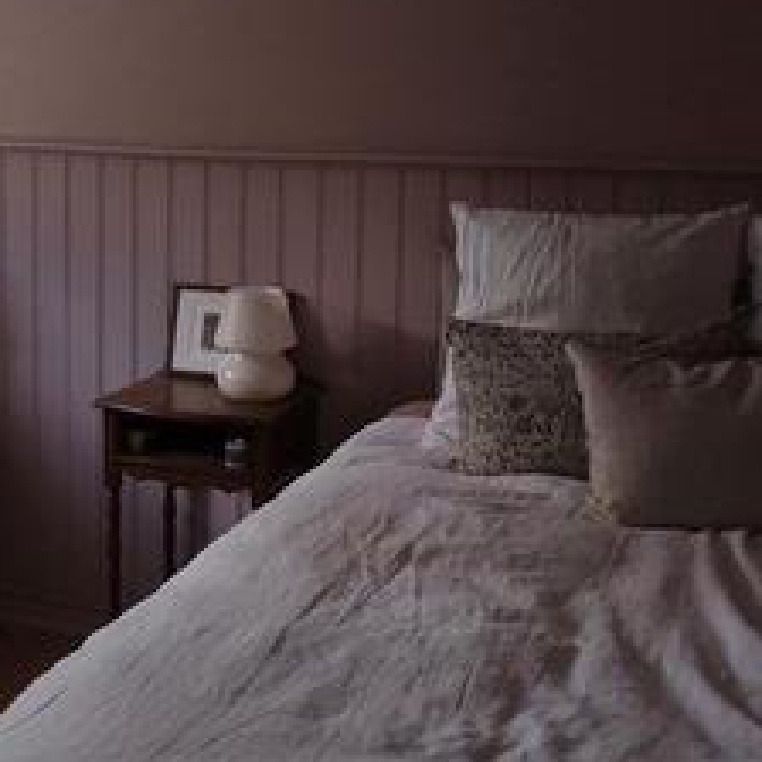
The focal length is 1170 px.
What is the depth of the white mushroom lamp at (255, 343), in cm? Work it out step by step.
Edges: (255, 285), (255, 402)
True size ≈ 28.8 cm
Apparent size = 402 - 285 = 117 px
Distance from the camera = focal length × true size / apparent size = 1170 × 28.8 / 117 = 288.0 cm
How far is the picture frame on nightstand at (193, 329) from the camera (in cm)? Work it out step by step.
Edges: (200, 285), (190, 375)
True size ≈ 24.4 cm
Apparent size = √((200 - 190)² + (375 - 285)²) = 91 px
Distance from the camera = focal length × true size / apparent size = 1170 × 24.4 / 91 = 313.7 cm
